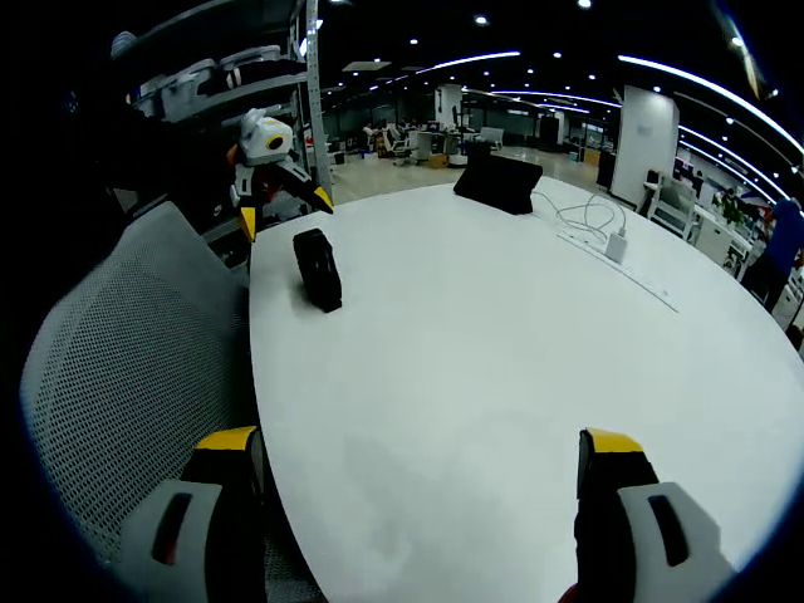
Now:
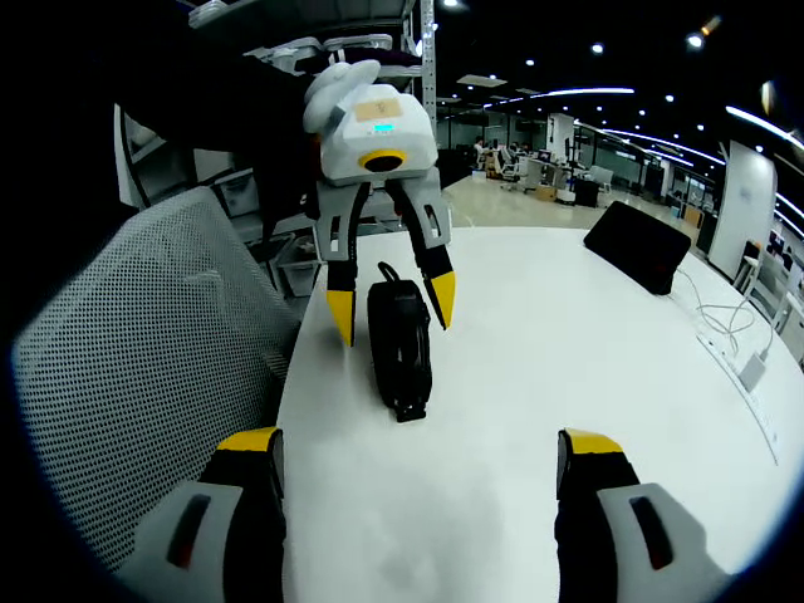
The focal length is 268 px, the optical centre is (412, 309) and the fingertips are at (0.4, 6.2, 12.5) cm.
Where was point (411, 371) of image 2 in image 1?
[325, 274]
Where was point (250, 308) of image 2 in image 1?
[217, 295]
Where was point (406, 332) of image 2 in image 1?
[319, 253]
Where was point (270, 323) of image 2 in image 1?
[232, 302]
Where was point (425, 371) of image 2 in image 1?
[334, 276]
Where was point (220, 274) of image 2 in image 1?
[191, 268]
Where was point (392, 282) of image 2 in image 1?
[306, 231]
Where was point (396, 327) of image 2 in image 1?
[311, 251]
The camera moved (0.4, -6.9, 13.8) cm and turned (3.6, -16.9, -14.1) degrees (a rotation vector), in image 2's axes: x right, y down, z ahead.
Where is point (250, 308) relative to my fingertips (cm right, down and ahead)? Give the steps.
Match in image 1: (217, 295)
Lens distortion: too large to triangulate
Depth by eye ≈ 25.3 cm
Right of the camera ≈ -17.6 cm
Down from the camera ≈ -0.1 cm
From the fingertips = (right, down, depth) - fingertips = (-17.6, -0.1, 25.3) - (0.4, 6.2, 12.5) = (-18.0, -6.3, 12.8) cm
Between the fingers? no
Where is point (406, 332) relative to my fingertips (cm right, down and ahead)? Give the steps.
Match in image 1: (319, 253)
Lens distortion: too large to triangulate
Depth by eye ≈ 18.9 cm
Right of the camera = (x - centre x) · depth / focal length = (406 - 412) · 18.9 / 268 = -0.4 cm
Down from the camera = (y - centre y) · depth / focal length = (332 - 309) · 18.9 / 268 = 1.6 cm
From the fingertips = (right, down, depth) - fingertips = (-0.4, 1.6, 18.9) - (0.4, 6.2, 12.5) = (-0.8, -4.6, 6.4) cm
Between the fingers? no
